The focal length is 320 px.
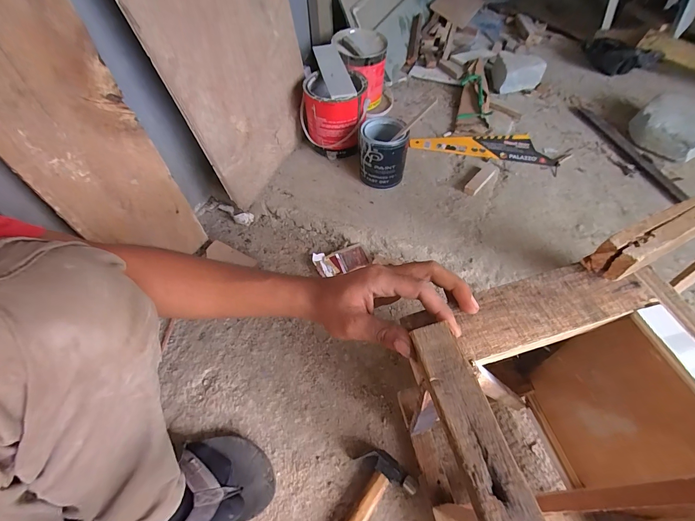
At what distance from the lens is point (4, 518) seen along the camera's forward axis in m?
0.227

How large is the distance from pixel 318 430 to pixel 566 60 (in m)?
1.459

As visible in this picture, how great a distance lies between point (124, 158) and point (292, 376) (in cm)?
45.8

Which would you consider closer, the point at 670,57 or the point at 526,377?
the point at 526,377

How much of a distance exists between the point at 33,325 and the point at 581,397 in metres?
0.506

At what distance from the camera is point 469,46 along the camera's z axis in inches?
46.74

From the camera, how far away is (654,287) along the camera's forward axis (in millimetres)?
262

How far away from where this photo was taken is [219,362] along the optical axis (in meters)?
0.588

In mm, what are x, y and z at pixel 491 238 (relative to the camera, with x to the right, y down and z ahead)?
(309, -46, 695)

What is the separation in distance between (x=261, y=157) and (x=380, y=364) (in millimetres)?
534

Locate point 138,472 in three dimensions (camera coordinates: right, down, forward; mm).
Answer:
(-212, 215, 323)

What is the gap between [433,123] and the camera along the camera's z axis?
0.933 metres

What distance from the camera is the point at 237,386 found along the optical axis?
0.566 metres

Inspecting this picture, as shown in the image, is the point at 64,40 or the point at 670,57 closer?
the point at 64,40

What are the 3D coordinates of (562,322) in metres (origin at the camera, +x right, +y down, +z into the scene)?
(0.170, 0.049, 0.257)

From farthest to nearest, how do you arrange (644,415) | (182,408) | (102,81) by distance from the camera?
(182,408)
(102,81)
(644,415)

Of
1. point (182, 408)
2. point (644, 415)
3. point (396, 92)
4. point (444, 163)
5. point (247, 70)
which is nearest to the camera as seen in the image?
point (644, 415)

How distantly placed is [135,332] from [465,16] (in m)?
1.883

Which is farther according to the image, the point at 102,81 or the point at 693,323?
the point at 102,81

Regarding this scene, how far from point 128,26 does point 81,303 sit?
0.460 metres

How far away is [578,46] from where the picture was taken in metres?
1.182

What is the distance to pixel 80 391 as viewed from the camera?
0.197 meters

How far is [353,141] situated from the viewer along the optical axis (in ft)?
2.669
